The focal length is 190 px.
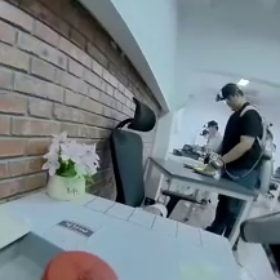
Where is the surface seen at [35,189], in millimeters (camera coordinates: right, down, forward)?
(-330, 151, 556)

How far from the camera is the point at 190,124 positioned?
4350 mm

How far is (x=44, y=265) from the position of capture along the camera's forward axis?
220 mm

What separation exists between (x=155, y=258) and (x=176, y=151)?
396.2 cm

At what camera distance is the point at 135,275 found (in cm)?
29.7

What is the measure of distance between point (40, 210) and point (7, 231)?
0.25 metres

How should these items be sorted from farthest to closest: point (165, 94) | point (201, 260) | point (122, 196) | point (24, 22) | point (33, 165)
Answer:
point (165, 94)
point (122, 196)
point (33, 165)
point (24, 22)
point (201, 260)

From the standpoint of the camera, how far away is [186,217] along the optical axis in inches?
119.41

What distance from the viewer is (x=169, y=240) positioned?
1.529 feet

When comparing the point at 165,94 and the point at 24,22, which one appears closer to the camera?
the point at 24,22

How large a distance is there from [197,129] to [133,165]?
3408mm

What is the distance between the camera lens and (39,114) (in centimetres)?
55.1

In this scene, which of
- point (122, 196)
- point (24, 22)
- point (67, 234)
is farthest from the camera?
point (122, 196)

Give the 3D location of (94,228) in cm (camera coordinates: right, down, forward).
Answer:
(-9.5, 20.7, 42.2)

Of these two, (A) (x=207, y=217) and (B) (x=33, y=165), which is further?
(A) (x=207, y=217)

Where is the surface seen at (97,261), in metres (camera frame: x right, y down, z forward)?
(-0.013, 0.046, 0.064)

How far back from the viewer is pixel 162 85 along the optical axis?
6.184 ft

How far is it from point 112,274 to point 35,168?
58.1cm

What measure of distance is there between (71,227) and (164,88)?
1864 millimetres

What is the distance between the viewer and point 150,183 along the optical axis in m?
2.91

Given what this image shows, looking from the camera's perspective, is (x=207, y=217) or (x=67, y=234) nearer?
(x=67, y=234)

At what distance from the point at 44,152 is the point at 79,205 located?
8.49 inches

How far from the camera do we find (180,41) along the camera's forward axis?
295.4 centimetres
